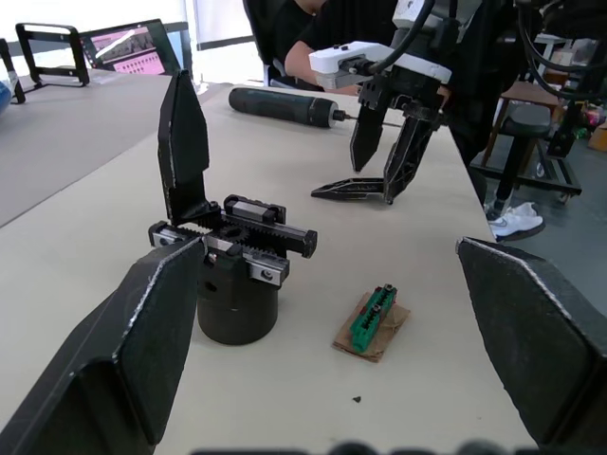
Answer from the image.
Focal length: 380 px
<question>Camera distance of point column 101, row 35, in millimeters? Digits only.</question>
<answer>891</answer>
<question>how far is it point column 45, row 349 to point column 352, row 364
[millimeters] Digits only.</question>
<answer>164</answer>
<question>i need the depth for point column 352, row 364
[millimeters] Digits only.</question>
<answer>202</answer>
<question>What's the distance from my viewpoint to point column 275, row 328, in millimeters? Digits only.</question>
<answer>221</answer>
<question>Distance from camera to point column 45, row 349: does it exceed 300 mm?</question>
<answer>No</answer>
